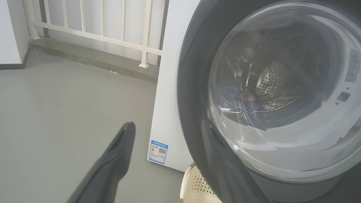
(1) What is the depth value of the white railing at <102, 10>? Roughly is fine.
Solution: The depth is 102 cm.
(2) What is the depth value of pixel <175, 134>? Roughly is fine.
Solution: The depth is 55 cm.
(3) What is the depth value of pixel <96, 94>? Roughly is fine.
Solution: The depth is 95 cm.
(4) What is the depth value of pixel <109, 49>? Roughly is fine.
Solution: The depth is 122 cm.
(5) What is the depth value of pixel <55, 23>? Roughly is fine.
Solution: The depth is 113 cm.
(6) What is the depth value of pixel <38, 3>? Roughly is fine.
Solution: The depth is 105 cm.
